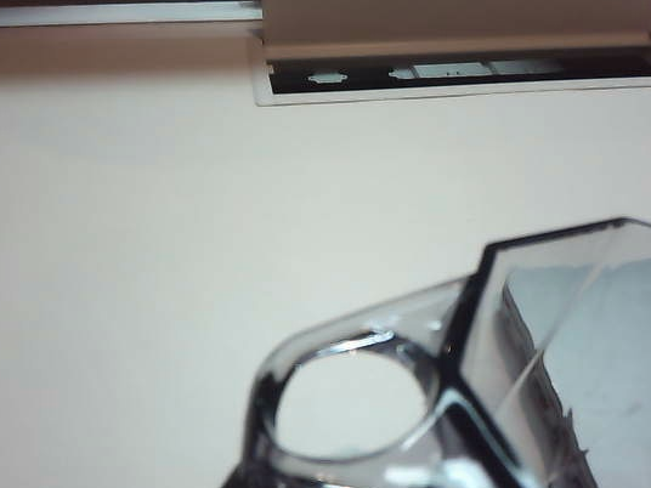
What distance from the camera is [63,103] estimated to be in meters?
0.41

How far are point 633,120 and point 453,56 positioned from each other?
0.519ft

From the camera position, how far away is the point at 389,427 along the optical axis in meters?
0.22

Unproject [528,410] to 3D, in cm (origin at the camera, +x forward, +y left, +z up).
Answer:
(21.0, -7.8, -6.4)

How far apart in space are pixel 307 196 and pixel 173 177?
0.09 meters

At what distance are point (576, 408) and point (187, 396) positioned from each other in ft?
0.52

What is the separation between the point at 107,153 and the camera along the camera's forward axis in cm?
36.6

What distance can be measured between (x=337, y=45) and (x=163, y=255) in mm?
289

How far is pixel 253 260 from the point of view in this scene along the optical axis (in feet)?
0.98

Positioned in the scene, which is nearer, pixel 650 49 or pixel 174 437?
pixel 174 437

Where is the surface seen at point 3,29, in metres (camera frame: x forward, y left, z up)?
(0.499, 0.288, 0.191)

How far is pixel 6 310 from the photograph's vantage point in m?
0.27

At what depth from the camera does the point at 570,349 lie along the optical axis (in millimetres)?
230

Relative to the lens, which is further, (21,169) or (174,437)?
(21,169)

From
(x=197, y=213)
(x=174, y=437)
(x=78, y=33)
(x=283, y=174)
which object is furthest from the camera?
(x=78, y=33)

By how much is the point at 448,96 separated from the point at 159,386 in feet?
1.05

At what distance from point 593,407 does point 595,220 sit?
0.16 metres

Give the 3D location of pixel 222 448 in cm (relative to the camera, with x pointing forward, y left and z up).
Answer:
(21.9, 4.1, -8.2)

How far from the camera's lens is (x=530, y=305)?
248 millimetres

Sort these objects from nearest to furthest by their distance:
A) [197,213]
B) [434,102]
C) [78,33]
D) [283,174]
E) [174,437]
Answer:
[174,437] < [197,213] < [283,174] < [434,102] < [78,33]

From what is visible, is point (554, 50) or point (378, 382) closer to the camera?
point (378, 382)

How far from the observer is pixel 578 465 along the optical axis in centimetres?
19.7

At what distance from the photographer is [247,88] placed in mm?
438
